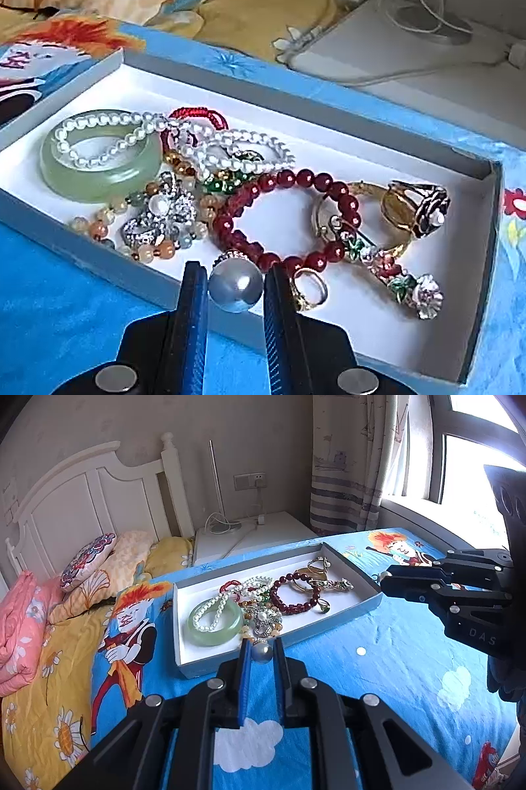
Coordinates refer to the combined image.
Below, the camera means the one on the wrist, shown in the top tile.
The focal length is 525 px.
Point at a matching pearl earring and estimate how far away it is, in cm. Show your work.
Pixel: (235, 283)
Edge pixels: (214, 262), (255, 304)
Size in the image = √((255 - 214)² + (304 - 262)²) = 59 px
Physical size ≈ 1.4 cm
Distance = focal length · physical size / size in the image = 525 · 1.4 / 59 = 12.5 cm
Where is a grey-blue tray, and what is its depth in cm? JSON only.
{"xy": [479, 269], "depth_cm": 25.0}
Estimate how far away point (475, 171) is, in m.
0.31
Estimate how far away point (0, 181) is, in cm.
30.8
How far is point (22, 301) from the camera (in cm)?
24.5
